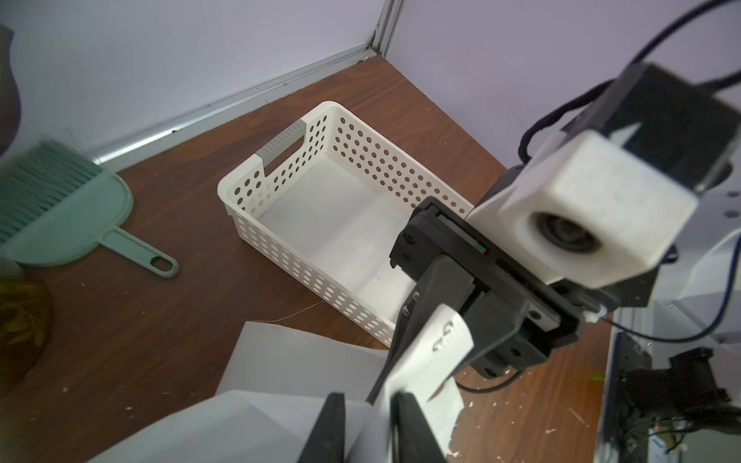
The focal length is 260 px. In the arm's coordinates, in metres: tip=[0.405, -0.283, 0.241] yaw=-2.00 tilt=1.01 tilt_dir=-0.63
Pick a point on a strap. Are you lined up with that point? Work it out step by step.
Strap: pixel (437, 340)
Spot straight below the gripper: (308, 404)
Offset right in the image ~ 0.020 m
Offset up in the image ~ 0.017 m
Image right, in the arm's axes = (cos(yaw), sin(yaw)) = (cos(-2.00), sin(-2.00)) = (-0.416, -0.909)
Image up, in the arm's axes = (-sin(yaw), cos(yaw)) = (0.909, -0.416)
Move = offset right * image right + offset up * image up = 0.020 * (-0.416, -0.909) + 0.017 * (0.909, -0.416) = (0.007, -0.025) m
New position = tip + move = (0.405, -0.283) + (0.007, -0.025) = (0.412, -0.308) m
Length of the move = sqrt(0.007**2 + (-0.025)**2) = 0.026 m
Lined up (within 0.02 m)? 0.026 >= 0.02, so no
